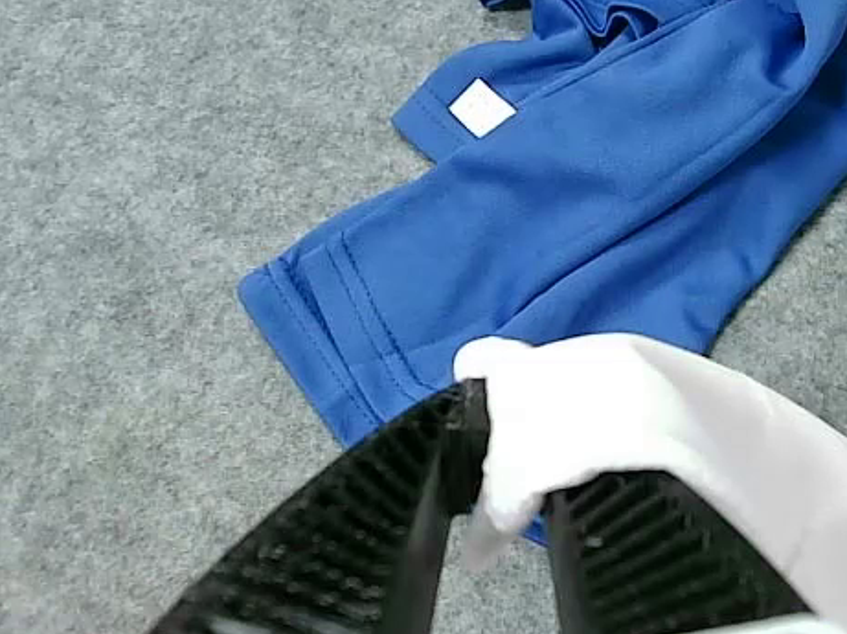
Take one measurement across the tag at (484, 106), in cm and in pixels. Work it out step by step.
Physical size ≈ 1.7 cm
Endpoints: (464, 126), (497, 94)
Apparent size = √((497 - 464)² + (126 - 94)²) = 46 px
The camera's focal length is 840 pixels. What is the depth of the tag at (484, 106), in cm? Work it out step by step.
Depth = focal length · physical size / apparent size = 840 · 1.7 / 46 = 31.0 cm
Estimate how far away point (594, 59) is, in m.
0.280
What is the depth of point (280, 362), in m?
0.285
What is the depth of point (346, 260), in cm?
28.1
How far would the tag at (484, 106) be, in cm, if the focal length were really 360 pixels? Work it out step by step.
Depth = focal length · physical size / apparent size = 360 · 1.7 / 46 = 13.3 cm
